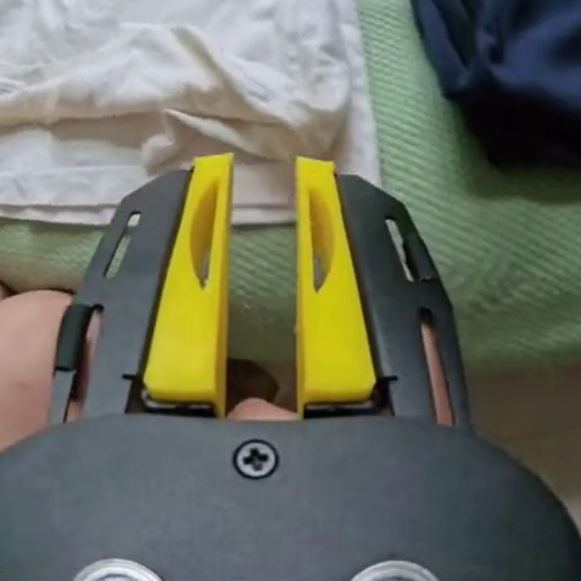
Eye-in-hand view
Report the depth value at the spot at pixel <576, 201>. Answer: 22.0 cm
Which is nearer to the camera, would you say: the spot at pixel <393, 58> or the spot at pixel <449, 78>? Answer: The spot at pixel <449, 78>
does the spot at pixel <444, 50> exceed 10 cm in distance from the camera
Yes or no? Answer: Yes
